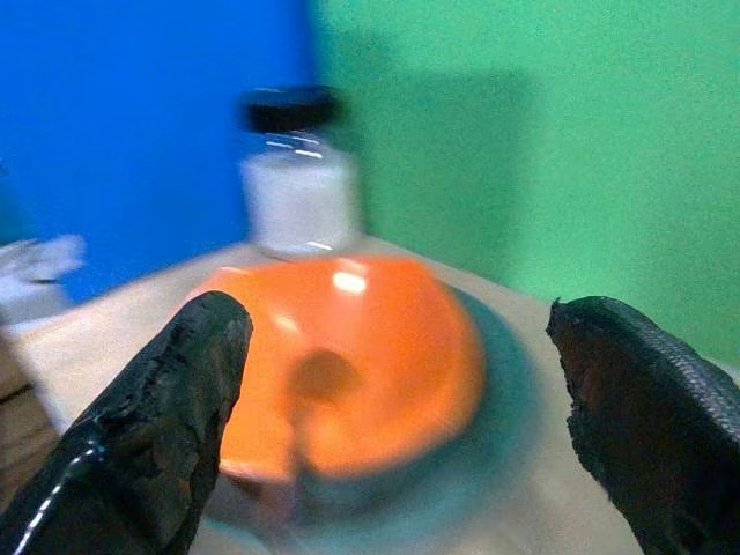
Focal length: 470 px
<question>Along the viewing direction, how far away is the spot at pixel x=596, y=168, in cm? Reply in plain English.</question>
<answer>The spot at pixel x=596, y=168 is at a depth of 33.4 centimeters.</answer>
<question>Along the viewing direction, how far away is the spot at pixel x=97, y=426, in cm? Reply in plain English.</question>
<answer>The spot at pixel x=97, y=426 is at a depth of 5.9 centimeters.</answer>
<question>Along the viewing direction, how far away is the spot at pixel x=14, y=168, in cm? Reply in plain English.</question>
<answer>The spot at pixel x=14, y=168 is at a depth of 38.7 centimeters.</answer>
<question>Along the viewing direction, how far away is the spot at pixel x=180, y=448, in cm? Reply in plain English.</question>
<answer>The spot at pixel x=180, y=448 is at a depth of 6.7 centimeters.</answer>
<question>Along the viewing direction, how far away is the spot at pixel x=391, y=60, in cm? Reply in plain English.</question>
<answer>The spot at pixel x=391, y=60 is at a depth of 42.2 centimeters.</answer>
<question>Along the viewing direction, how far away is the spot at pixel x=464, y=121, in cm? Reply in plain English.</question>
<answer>The spot at pixel x=464, y=121 is at a depth of 39.5 centimeters.</answer>
